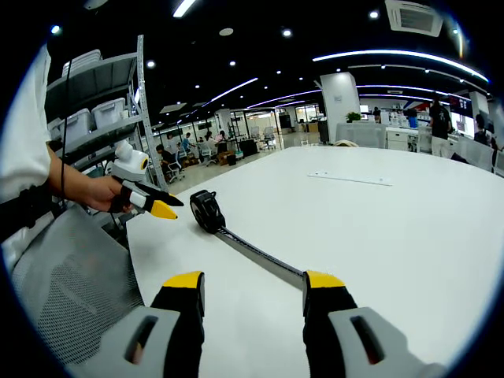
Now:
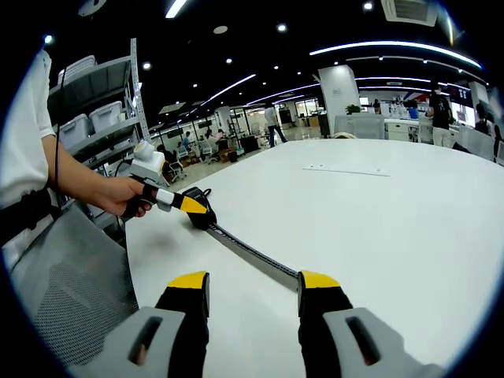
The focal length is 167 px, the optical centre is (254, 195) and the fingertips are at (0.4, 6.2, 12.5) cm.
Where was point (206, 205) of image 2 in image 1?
[216, 209]
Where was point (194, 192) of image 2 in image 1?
[204, 195]
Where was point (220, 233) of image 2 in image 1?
[229, 237]
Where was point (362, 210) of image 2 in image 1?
[367, 217]
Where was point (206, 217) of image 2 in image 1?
[215, 221]
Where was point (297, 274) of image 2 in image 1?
[302, 274]
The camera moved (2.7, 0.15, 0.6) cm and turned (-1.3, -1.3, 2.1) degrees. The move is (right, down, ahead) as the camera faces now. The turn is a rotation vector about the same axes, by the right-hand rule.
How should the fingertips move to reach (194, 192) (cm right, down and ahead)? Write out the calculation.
In image 1: (204, 195)
Lens distortion: too large to triangulate
Depth by eye ≈ 34.5 cm
Right of the camera ≈ -13.0 cm
Down from the camera ≈ -0.5 cm
Offset = (right, down, depth) - fingertips = (-13.0, -0.5, 34.5) - (0.4, 6.2, 12.5) = (-13.4, -6.7, 22.0) cm
Is that point where the fingertips would close? no
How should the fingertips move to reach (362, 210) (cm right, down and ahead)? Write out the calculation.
In image 1: (367, 217)
Lens distortion: too large to triangulate
Depth by eye ≈ 26.5 cm
Right of the camera ≈ 20.3 cm
Down from the camera ≈ 2.9 cm
Offset = (right, down, depth) - fingertips = (20.3, 2.9, 26.5) - (0.4, 6.2, 12.5) = (19.9, -3.3, 14.0) cm
Is that point where the fingertips would close? no
